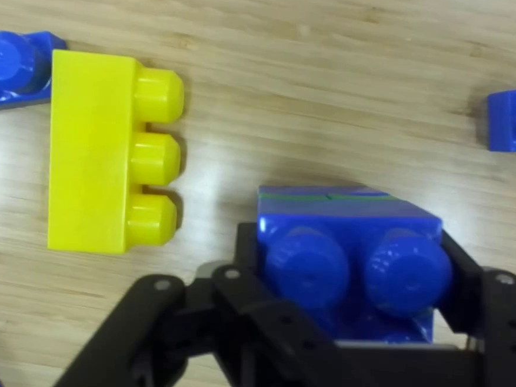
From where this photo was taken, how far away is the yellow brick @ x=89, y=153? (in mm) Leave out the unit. 211
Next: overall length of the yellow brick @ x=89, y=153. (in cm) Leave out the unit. 9.6
